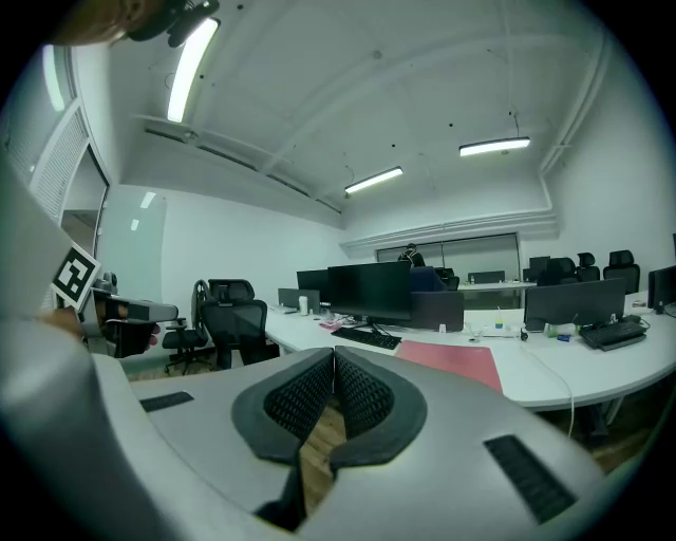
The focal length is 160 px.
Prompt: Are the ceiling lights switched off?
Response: No, they're on

Prompt: Say how far the dark monitor @ (370, 291) is from pixel (476, 266). Answer in meters.
Response: 3.56

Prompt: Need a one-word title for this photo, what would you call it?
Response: Office

Prompt: What depth does the camera see the dark monitor @ (370, 291) at in meters?
Response: 1.02

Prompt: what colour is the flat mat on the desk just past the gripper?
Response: Pinkish red

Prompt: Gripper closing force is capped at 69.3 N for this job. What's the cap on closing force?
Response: 69.3 N

